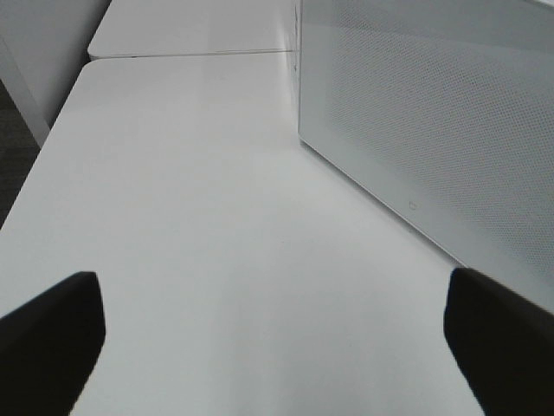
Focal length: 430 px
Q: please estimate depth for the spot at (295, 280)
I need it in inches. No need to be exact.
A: Roughly 16 in.
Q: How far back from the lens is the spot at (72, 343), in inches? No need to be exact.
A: Roughly 4 in from the viewpoint.
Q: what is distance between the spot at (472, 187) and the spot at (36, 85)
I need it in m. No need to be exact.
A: Best guess: 0.59 m.
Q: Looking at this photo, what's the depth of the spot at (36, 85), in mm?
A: 626 mm.
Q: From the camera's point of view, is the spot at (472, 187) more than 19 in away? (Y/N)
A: N
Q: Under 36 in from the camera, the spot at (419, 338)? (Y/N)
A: Y
